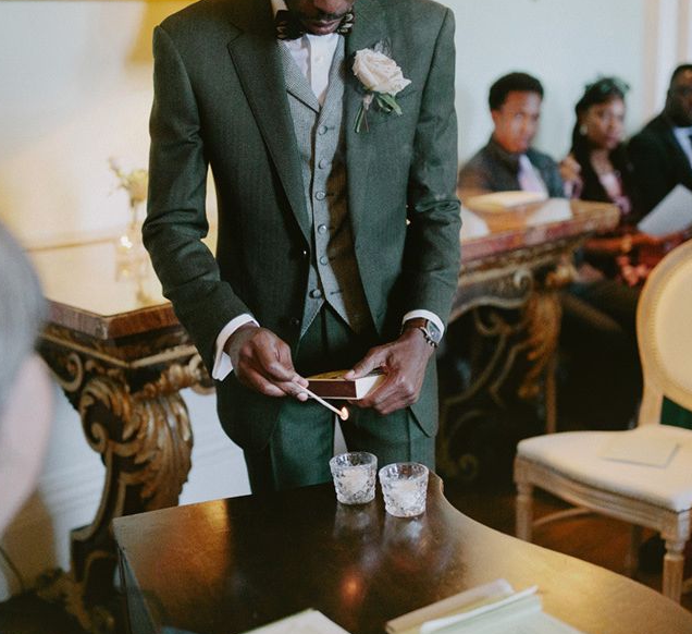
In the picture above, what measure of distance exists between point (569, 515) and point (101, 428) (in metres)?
1.66

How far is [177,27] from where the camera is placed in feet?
6.34

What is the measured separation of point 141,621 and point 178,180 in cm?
84

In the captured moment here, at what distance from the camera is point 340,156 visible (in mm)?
1959

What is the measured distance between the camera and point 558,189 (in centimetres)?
428

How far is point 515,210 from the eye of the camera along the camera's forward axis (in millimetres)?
3746

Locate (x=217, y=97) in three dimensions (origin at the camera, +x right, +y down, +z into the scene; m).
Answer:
(-0.24, -0.41, 1.93)

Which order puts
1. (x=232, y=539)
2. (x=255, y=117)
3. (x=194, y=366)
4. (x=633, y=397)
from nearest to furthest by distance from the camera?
(x=232, y=539), (x=255, y=117), (x=194, y=366), (x=633, y=397)

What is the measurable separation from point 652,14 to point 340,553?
14.6ft

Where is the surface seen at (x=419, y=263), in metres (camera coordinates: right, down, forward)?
(0.15, -0.11, 2.07)

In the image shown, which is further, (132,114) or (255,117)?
(132,114)

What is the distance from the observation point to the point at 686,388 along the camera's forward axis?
2881 mm

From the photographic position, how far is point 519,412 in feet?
14.4

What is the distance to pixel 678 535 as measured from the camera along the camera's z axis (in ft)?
8.17

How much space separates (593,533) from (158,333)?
1.72m

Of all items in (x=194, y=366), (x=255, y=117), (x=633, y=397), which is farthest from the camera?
(x=633, y=397)

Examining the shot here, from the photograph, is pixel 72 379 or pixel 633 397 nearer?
pixel 72 379

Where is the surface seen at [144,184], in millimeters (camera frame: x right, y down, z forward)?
(-576, -377, 2922)

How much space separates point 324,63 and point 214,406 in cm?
176

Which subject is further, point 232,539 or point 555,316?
point 555,316

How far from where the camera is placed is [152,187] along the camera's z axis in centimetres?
198

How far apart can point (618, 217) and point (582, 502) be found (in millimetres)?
1728

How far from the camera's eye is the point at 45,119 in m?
2.98
